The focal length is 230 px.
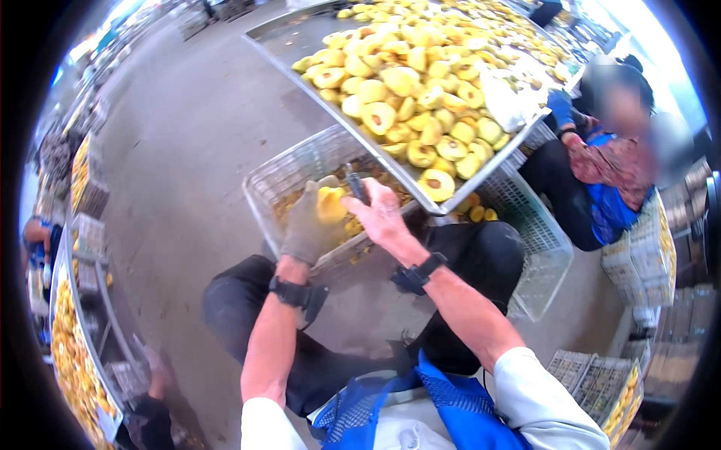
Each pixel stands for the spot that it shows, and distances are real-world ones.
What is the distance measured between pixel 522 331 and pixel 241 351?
3.269 ft

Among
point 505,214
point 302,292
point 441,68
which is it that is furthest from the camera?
point 505,214

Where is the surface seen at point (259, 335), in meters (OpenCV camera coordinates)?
(-0.171, 0.159, 0.297)

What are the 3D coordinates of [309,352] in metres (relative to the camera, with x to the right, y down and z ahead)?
(-0.118, 0.234, 0.388)

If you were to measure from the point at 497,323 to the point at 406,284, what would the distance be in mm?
166

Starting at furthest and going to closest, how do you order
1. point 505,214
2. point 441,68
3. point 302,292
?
point 505,214 > point 441,68 > point 302,292

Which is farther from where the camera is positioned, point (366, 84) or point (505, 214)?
point (505, 214)

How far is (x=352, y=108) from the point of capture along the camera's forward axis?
0.486m

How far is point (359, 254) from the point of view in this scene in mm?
881

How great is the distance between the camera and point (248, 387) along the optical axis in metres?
0.252

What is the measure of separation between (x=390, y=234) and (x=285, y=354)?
0.842 ft

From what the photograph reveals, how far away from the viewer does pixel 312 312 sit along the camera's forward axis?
14.67 inches

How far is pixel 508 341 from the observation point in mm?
268

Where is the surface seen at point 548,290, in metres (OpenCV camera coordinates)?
(0.632, 0.211, 0.619)

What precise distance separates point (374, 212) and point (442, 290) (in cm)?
16.3

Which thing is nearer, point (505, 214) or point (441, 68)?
point (441, 68)

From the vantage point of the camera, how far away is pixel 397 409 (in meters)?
0.289

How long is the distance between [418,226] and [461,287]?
23.72 inches

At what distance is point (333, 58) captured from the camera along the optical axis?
1.645 ft

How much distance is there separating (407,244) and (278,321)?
234 mm

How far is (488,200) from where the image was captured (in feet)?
2.978

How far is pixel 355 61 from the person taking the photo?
1.523 feet
